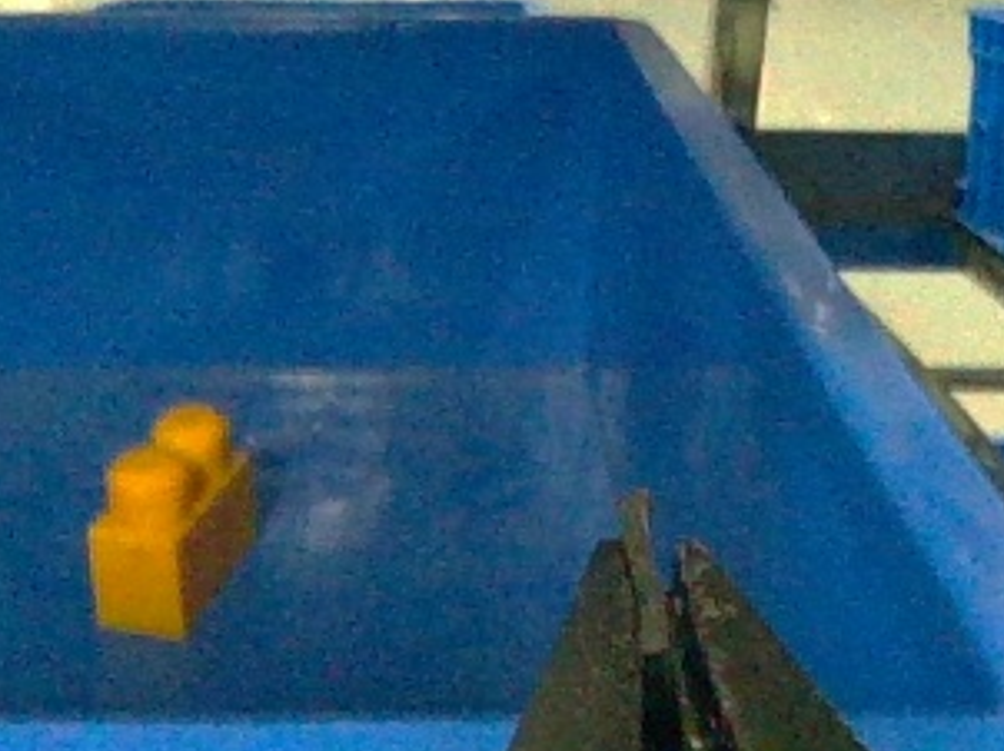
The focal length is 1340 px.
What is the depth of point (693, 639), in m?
0.09
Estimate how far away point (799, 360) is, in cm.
26.3
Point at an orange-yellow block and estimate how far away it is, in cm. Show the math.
Location: (171, 536)
Endpoints: (171, 410), (171, 636)
Size in pixels = 636 - 410 = 226 px
Real size ≈ 7.6 cm
Depth = focal length · real size / size in pixels = 1340 · 7.6 / 226 = 45.1 cm
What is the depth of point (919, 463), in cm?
21.6
